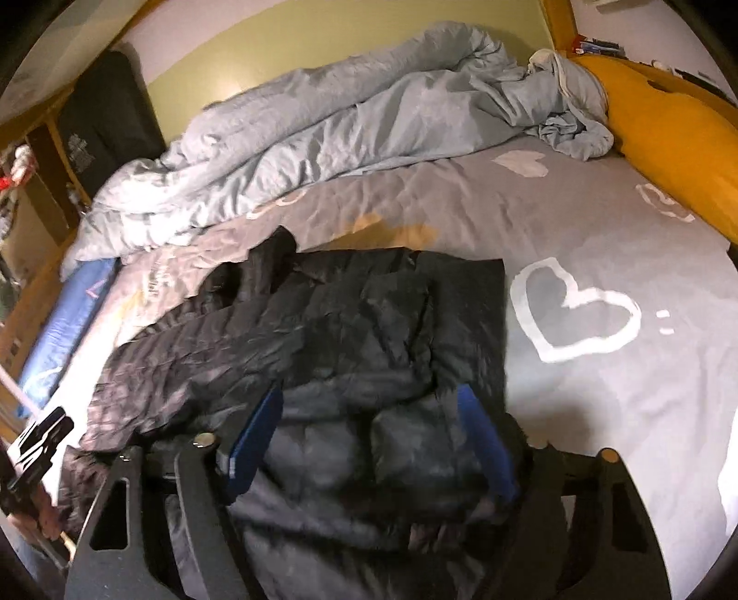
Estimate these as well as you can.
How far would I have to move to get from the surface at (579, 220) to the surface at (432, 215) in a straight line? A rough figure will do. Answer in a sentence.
The Euclidean distance from the surface at (579, 220) to the surface at (432, 215) measures 196 mm.
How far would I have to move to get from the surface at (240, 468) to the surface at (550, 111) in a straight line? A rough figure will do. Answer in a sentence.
The Euclidean distance from the surface at (240, 468) to the surface at (550, 111) measures 757 mm.
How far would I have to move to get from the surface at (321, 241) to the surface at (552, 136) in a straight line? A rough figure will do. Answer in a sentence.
The Euclidean distance from the surface at (321, 241) to the surface at (552, 136) measures 553 mm.
